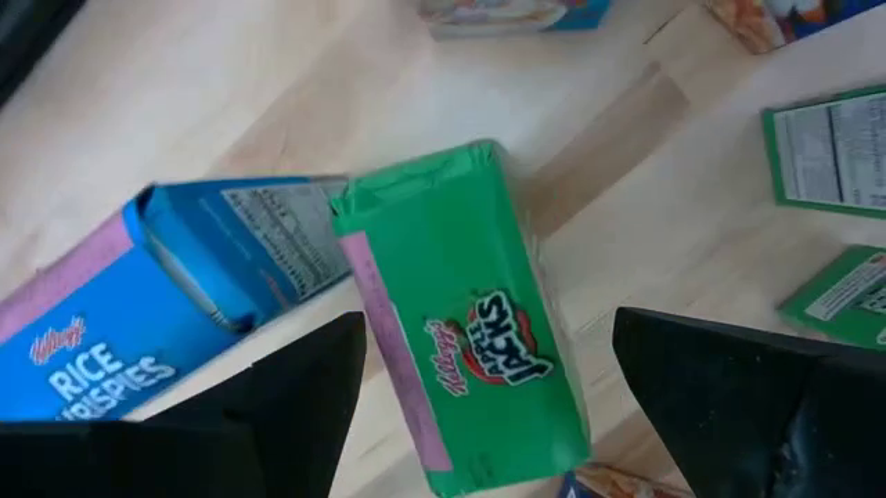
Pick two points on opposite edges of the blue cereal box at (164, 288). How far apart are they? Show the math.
Real span ≈ 3.6 cm
Opposite edges: (117, 213), (209, 359)
Apparent span = √((209 − 117)² + (359 − 213)²) = 173 px
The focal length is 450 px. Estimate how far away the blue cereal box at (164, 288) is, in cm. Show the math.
Distance = focal length × real span ÷ apparent span = 450 × 3.6 ÷ 173 = 9.4 cm
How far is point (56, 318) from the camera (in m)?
0.097
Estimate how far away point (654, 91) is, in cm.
19.3
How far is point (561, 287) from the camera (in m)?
0.213
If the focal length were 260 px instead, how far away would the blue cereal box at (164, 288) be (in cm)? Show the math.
Distance = focal length × real span ÷ apparent span = 260 × 3.6 ÷ 173 = 5.4 cm
